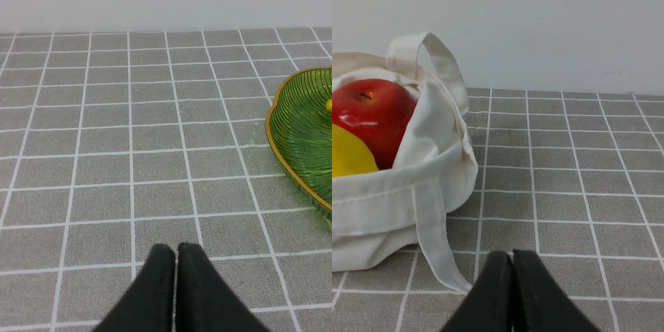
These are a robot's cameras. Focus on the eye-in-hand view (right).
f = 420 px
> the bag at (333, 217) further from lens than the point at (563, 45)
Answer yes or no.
No
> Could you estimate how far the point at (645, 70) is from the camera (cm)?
Around 56.4cm.
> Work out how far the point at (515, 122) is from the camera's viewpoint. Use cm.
Maybe 50.3cm.
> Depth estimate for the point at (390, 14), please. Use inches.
20.3in.
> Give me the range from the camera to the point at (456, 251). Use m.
The depth is 0.335m.
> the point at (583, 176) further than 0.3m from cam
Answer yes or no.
Yes
